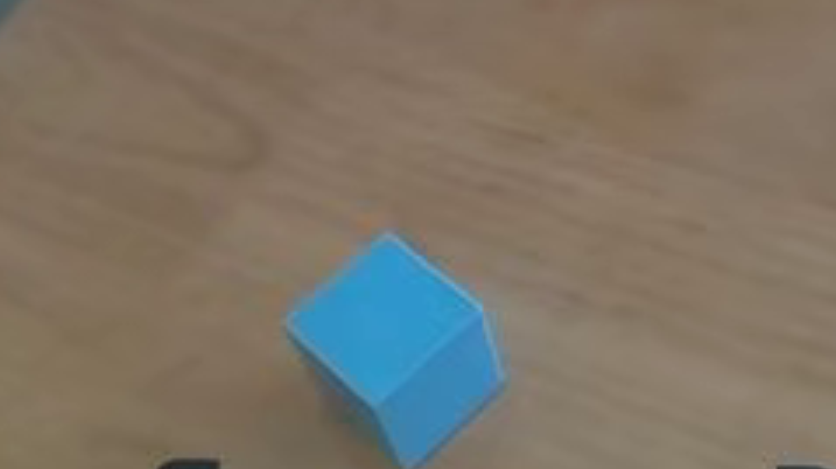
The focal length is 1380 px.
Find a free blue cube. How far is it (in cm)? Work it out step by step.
Pixel: (400, 344)
Edges: (334, 280), (470, 416)
Size in the image = √((470 − 334)² + (416 − 280)²) = 192 px
True size ≈ 4.1 cm
Depth = focal length × true size ÷ size in the image = 1380 × 4.1 ÷ 192 = 29.5 cm
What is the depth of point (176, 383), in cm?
31.8
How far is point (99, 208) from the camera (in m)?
0.359
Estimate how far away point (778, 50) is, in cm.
34.3
